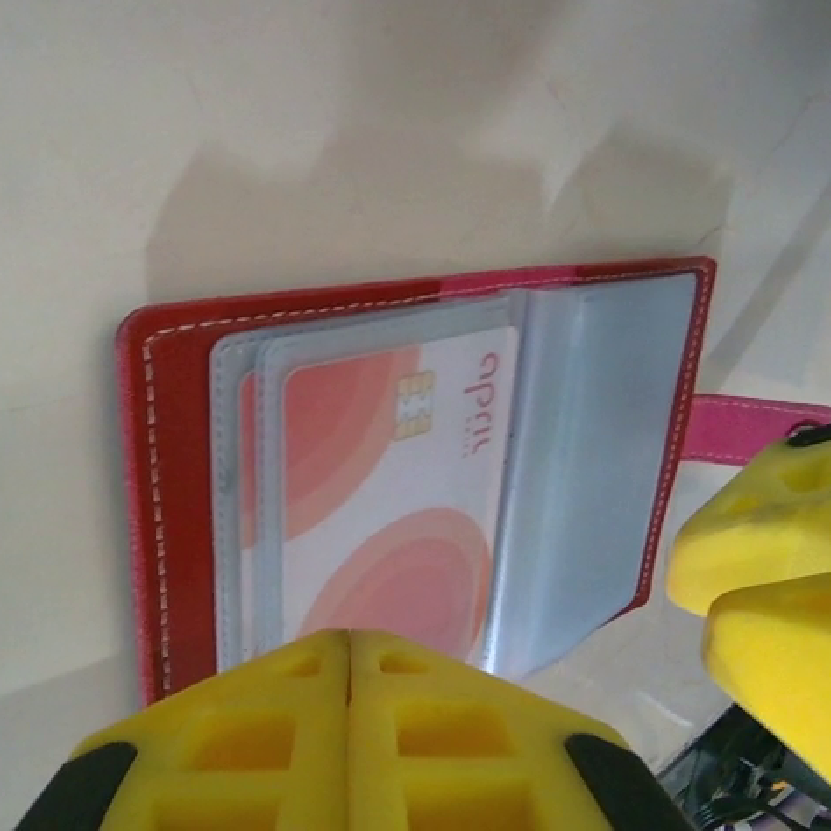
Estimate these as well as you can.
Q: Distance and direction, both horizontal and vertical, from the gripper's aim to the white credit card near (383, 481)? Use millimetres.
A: 6 mm to the right and 9 mm up
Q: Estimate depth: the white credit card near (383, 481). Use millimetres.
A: ~119 mm
